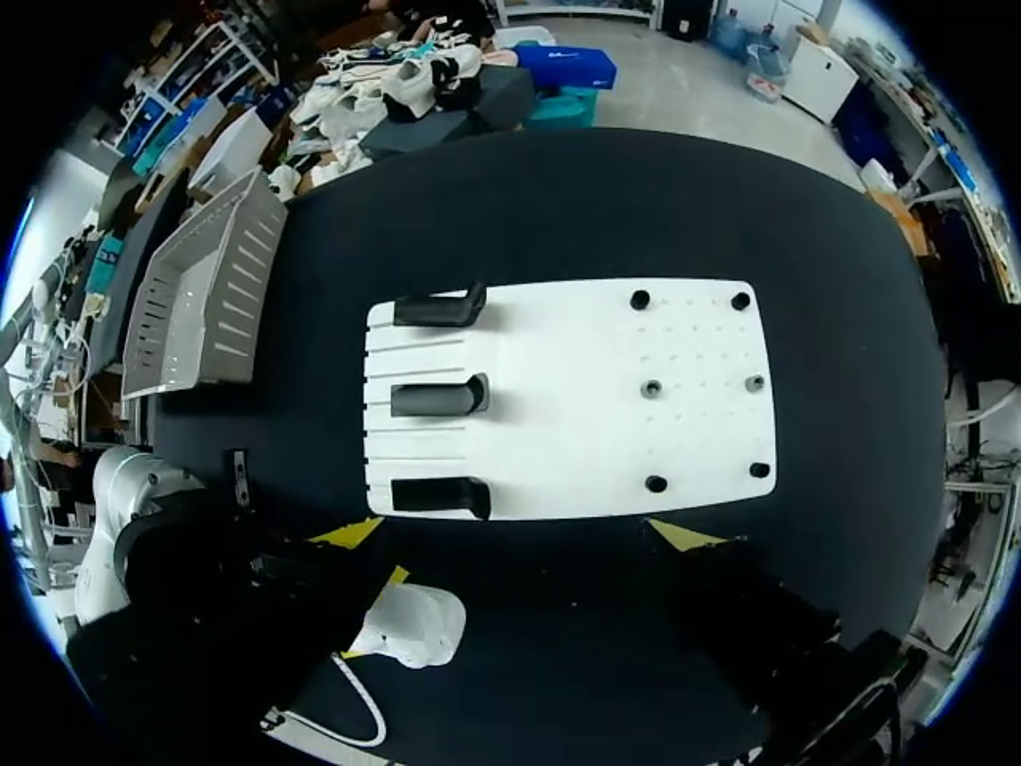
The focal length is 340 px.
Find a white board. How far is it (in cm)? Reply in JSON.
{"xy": [638, 433], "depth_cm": 20.4}
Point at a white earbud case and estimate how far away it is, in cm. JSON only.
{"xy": [410, 624], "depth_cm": 9.5}
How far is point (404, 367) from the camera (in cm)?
23.1
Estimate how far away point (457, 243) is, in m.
0.245
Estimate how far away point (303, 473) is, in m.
0.244
